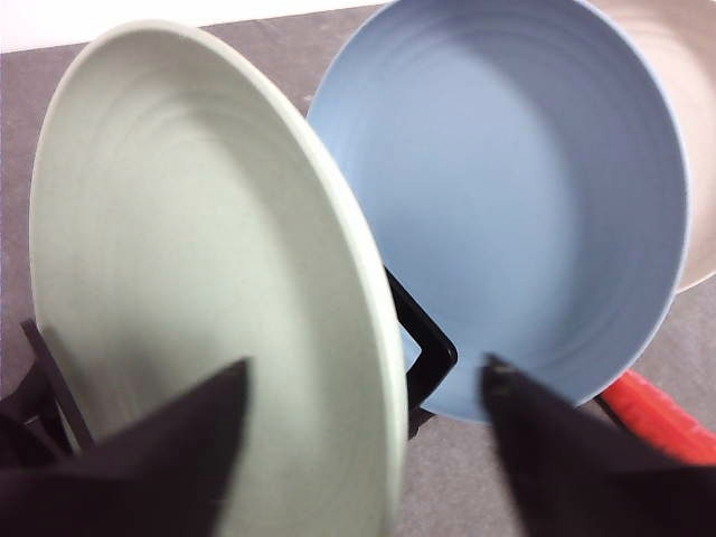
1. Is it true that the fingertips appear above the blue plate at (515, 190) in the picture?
No.
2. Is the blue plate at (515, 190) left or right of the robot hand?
I'm going with right.
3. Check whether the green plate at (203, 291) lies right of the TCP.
no
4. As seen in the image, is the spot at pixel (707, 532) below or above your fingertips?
In the image, the spot at pixel (707, 532) is below the fingertips.
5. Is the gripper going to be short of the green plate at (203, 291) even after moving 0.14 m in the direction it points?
no
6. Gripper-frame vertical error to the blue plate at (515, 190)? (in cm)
It's 2.3 cm up.
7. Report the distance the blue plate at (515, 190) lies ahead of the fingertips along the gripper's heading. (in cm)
Looks like 12.2 cm.
